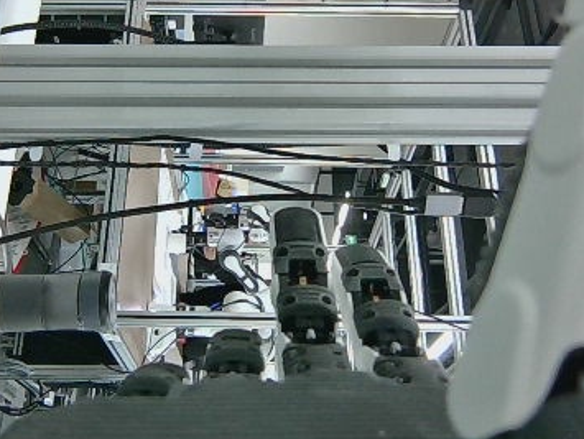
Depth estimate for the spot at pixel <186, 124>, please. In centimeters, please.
48 cm.
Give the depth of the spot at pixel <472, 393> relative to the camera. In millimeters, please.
78 mm.
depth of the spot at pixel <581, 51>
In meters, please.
0.07 m.
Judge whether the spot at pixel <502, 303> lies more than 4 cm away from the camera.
Yes.
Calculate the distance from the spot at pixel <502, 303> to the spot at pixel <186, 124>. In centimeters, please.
42 cm.
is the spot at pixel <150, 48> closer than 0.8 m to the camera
Yes.
